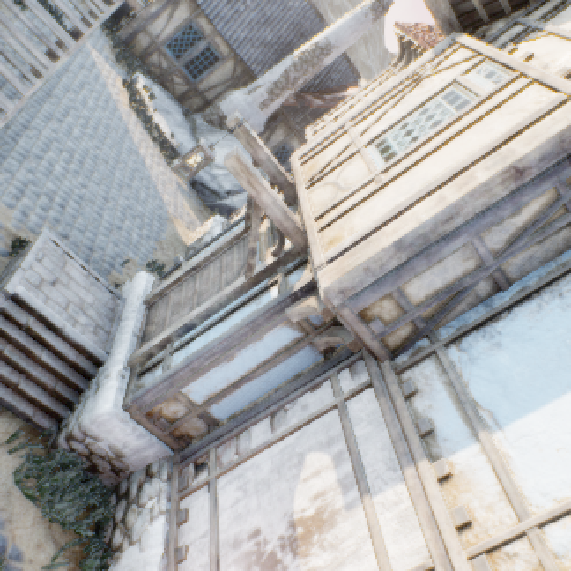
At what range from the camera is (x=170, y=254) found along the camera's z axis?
13060 mm

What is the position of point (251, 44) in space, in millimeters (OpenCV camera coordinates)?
(-1161, -8309, 19509)

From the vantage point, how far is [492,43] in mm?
7591

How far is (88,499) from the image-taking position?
685 cm

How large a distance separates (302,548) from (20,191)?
24.6 feet

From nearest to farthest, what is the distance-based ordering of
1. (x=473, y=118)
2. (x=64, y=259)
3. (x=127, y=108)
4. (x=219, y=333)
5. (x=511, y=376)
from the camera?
(x=511, y=376)
(x=473, y=118)
(x=219, y=333)
(x=64, y=259)
(x=127, y=108)

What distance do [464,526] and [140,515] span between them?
3.89m

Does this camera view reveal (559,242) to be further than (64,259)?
No

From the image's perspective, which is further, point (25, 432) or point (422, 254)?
point (25, 432)

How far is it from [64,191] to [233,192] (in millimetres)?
7460

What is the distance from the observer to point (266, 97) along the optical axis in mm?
19384

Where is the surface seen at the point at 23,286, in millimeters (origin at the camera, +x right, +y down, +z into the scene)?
(-3242, 9, 7106)

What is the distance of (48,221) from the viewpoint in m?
9.76

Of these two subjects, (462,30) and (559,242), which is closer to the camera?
(559,242)

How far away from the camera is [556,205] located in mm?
5159

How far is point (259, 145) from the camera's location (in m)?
7.51

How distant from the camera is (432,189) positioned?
5.46 meters

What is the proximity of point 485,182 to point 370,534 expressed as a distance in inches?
129

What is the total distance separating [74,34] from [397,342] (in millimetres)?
9825

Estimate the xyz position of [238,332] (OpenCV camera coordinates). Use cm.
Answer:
(-52, 53, 643)

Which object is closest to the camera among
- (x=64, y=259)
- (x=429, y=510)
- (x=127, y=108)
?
(x=429, y=510)

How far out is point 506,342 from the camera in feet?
17.2

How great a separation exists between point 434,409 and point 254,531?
2.20 meters
